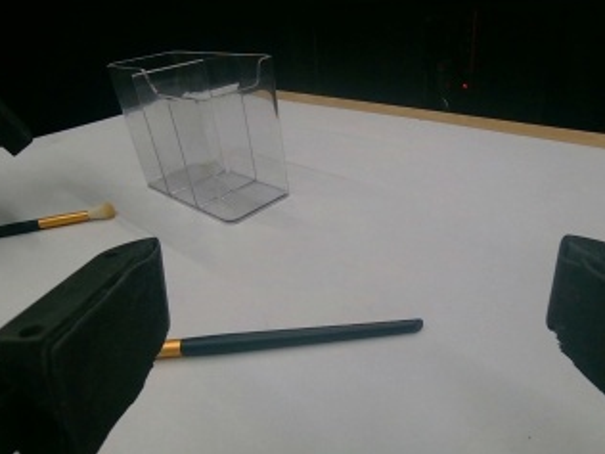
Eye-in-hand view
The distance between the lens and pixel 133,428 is 16.2 cm.
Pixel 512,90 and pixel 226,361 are 185.0 cm apart.
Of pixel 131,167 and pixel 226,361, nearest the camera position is pixel 226,361.
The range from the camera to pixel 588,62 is 134.7 cm.
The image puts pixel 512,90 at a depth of 167.7 cm.
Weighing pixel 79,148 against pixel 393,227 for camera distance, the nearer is pixel 393,227.
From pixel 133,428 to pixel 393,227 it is 18.1 cm.
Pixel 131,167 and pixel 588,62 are 154.8 cm apart.
